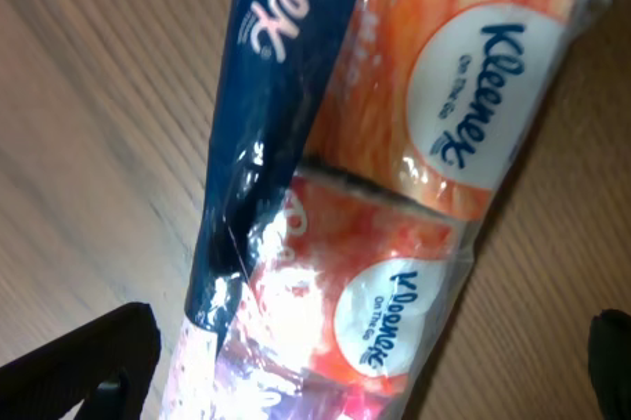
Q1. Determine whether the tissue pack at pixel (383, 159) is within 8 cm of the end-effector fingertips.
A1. Yes.

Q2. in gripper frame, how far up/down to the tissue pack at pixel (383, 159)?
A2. Up by 3.0 cm.

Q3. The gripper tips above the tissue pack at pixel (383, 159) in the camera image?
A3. No.

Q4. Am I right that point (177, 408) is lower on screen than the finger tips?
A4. Yes.

